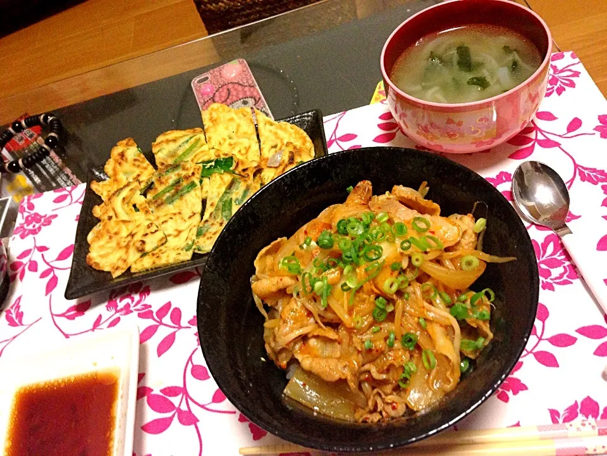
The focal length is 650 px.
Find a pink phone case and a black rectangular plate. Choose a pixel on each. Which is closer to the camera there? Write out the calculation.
Pink phone case: at (229, 87), depth ≈ 54.3 cm
Black rectangular plate: at (86, 223), depth ≈ 43.7 cm
Comparison: 43.7 < 54.3
Closer: black rectangular plate
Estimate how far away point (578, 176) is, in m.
0.376
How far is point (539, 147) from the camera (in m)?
0.395
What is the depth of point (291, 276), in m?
0.330
